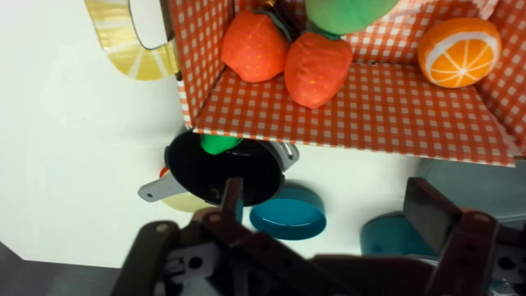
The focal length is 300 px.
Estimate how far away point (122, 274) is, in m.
0.087
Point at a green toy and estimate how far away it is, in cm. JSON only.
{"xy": [345, 12], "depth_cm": 19.9}
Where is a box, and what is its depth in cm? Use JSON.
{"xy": [370, 111], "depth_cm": 25.3}
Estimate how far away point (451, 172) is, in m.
0.368
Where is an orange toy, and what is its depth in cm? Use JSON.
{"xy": [460, 53], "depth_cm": 22.8}
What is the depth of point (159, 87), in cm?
33.9
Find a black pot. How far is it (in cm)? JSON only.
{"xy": [222, 173], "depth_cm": 33.9}
